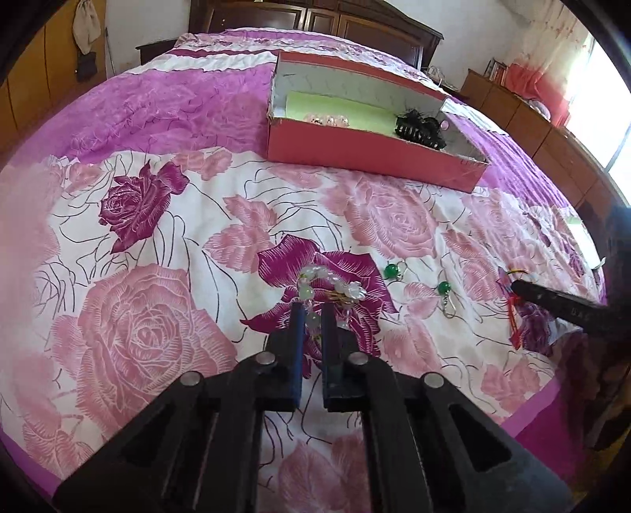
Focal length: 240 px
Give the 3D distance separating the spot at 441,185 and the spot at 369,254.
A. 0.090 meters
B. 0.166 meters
B.

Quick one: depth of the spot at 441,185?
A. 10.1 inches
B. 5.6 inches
A.

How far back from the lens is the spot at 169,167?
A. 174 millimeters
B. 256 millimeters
A.

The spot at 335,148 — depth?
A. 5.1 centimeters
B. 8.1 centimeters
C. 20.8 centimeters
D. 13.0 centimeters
C.

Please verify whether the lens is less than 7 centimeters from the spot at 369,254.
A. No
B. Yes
A.

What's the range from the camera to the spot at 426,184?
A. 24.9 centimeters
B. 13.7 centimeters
A.

